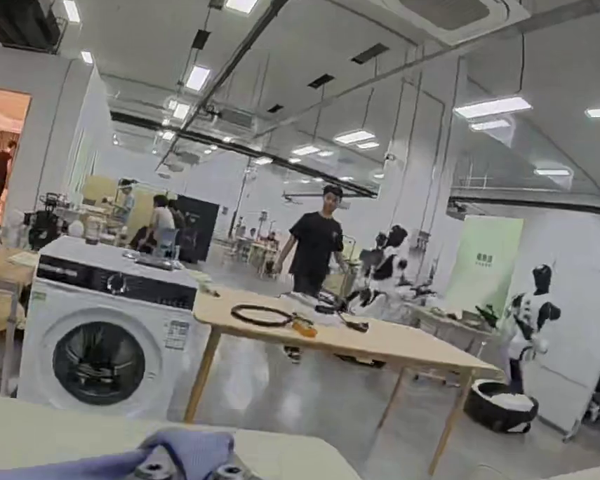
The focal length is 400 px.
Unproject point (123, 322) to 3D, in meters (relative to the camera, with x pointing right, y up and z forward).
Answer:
(-0.608, -0.287, 1.269)

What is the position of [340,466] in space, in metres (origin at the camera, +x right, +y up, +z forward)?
(0.135, -0.586, 0.951)

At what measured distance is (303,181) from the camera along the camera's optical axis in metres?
8.848

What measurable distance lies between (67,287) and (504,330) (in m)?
3.917

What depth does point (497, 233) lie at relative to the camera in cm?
486.7

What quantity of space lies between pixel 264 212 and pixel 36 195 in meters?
4.665

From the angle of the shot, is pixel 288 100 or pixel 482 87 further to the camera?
pixel 288 100

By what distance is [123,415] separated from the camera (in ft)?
4.279

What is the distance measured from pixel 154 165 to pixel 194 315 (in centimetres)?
748.2

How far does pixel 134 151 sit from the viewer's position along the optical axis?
26.206ft

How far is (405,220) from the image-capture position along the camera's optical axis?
6793mm

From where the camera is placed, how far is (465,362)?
2059mm

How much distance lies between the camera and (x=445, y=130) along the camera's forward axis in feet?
22.821

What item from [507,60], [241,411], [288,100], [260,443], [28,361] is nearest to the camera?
[260,443]

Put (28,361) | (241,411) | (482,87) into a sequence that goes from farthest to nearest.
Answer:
(482,87) → (241,411) → (28,361)

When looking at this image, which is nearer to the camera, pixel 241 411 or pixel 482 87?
pixel 241 411

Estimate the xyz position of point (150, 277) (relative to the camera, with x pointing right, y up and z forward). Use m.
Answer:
(-0.512, -0.128, 1.303)

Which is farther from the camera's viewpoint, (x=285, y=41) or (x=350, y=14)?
(x=285, y=41)

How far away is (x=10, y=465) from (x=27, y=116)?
6.169 metres

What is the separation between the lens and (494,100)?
4.626m

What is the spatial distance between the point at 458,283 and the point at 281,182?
4658 millimetres

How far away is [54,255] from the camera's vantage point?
3.799 feet

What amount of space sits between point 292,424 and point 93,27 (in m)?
9.180
